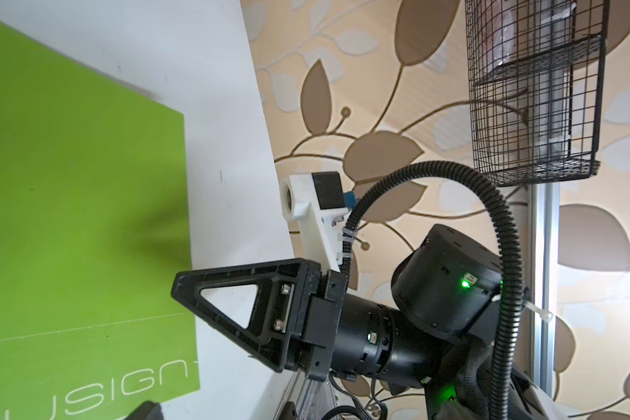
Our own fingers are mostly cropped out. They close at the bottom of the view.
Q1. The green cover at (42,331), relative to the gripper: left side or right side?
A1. left

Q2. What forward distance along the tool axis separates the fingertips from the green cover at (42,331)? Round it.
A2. 6 cm

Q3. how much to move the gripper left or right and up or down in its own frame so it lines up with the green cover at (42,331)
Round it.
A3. left: 15 cm; down: 2 cm

